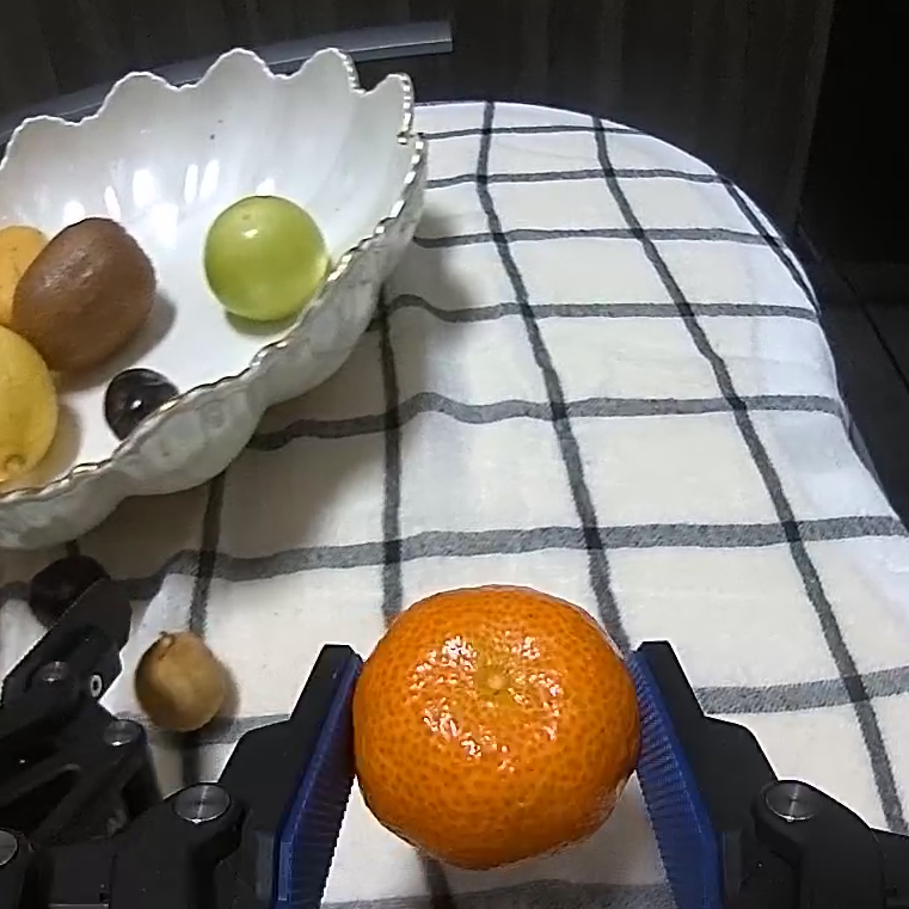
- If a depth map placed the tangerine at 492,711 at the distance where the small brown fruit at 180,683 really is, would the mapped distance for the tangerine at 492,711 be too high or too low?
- too high
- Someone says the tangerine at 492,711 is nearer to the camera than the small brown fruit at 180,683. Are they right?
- yes
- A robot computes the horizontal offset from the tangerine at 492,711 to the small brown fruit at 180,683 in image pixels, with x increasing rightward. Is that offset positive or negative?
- negative
